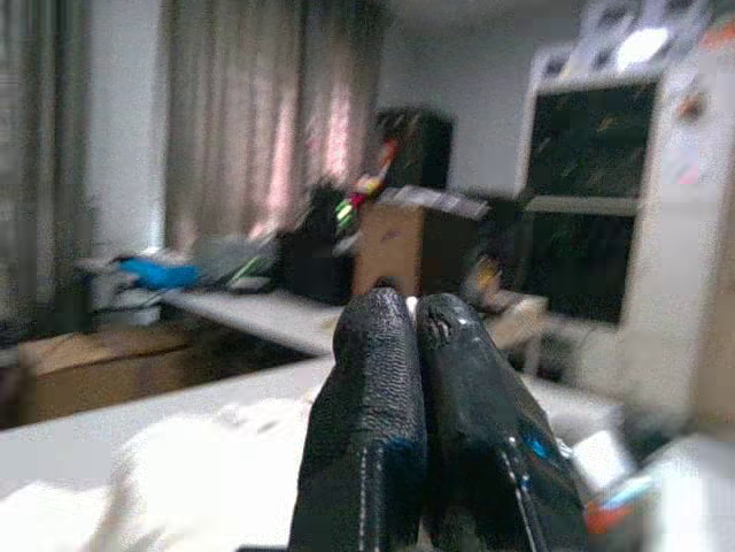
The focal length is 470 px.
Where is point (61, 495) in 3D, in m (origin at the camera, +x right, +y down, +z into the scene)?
(-0.291, 0.203, 0.433)

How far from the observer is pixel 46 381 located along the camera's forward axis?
104.5cm

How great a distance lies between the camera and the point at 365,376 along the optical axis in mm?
64

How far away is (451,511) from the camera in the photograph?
6.0 cm

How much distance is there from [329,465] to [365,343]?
0.019 metres

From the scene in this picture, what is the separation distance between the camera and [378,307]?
8.2 centimetres

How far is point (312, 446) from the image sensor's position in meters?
0.061

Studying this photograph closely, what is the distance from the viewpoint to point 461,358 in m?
0.071

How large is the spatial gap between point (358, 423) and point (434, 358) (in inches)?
0.80

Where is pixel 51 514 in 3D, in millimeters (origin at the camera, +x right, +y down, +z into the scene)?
(-279, 204, 401)

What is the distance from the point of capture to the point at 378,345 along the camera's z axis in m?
0.070

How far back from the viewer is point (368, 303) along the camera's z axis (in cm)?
8.4

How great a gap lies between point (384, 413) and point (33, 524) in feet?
1.545

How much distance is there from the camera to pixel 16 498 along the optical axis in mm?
422

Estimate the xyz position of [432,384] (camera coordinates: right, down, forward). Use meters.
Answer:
(0.009, 0.016, 0.070)
